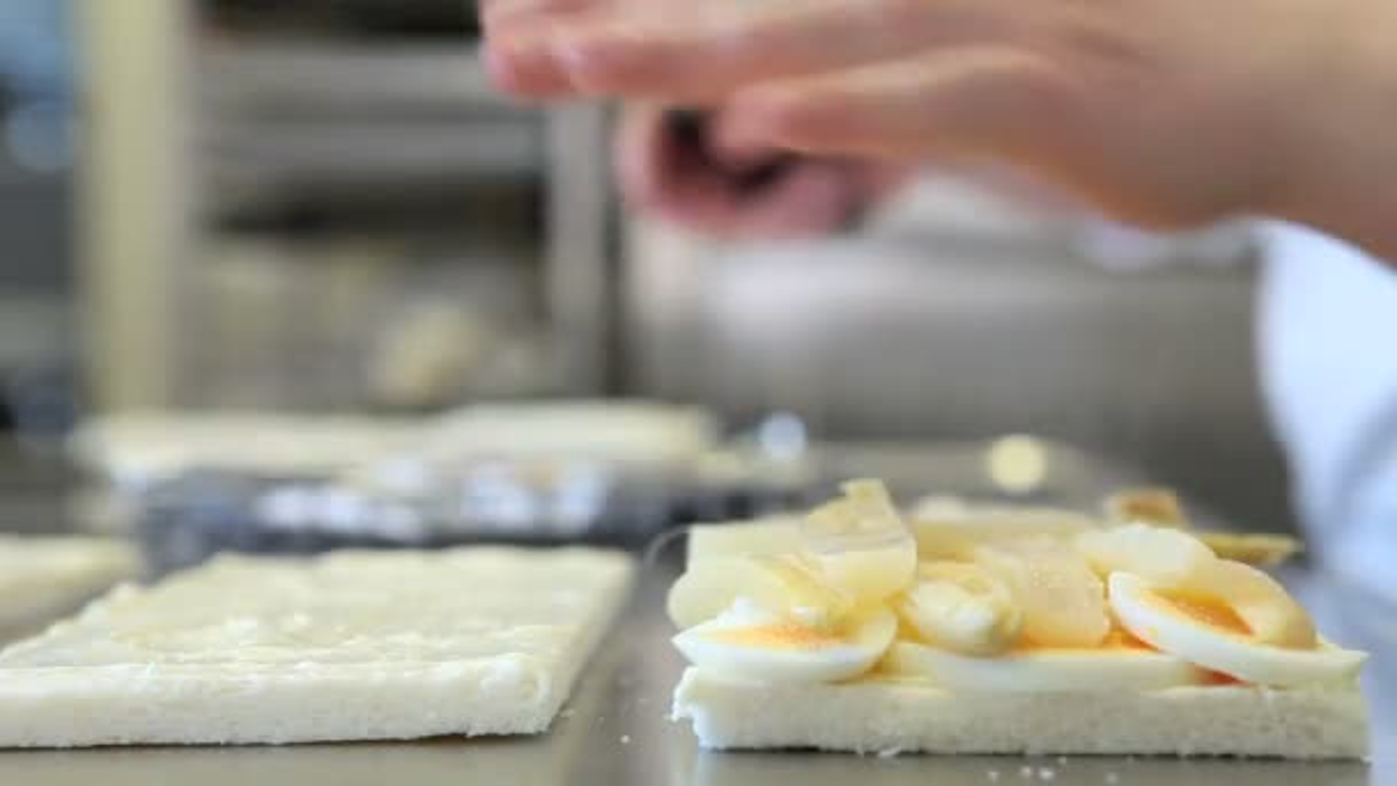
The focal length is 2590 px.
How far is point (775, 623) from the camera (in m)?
0.431
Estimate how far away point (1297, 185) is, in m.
0.552
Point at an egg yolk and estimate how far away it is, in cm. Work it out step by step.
Pixel: (775, 637)
Edge pixels: (708, 635), (837, 640)
Size in pixels = √((837 - 708)² + (640 - 635)²) = 129 px
Real size ≈ 2.1 cm
Distance = focal length · real size / size in pixels = 2590 · 2.1 / 129 = 42.2 cm
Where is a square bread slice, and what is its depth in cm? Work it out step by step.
Pixel: (1025, 722)
Edge pixels: (674, 715), (1363, 722)
Size in pixels = √((1363 - 674)² + (722 - 715)²) = 689 px
Real size ≈ 11.4 cm
Distance = focal length · real size / size in pixels = 2590 · 11.4 / 689 = 42.9 cm
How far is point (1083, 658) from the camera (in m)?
0.424
